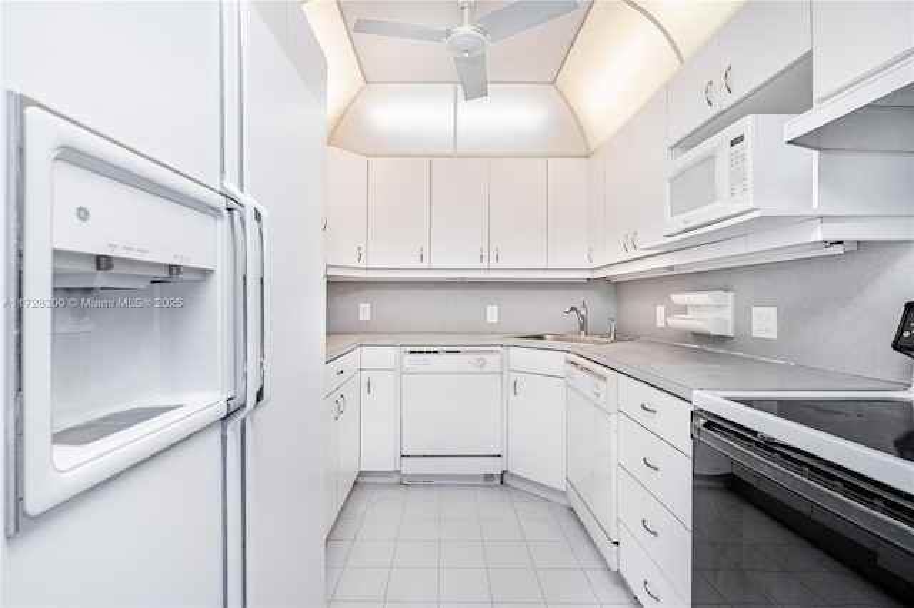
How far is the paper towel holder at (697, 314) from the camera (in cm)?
193.9
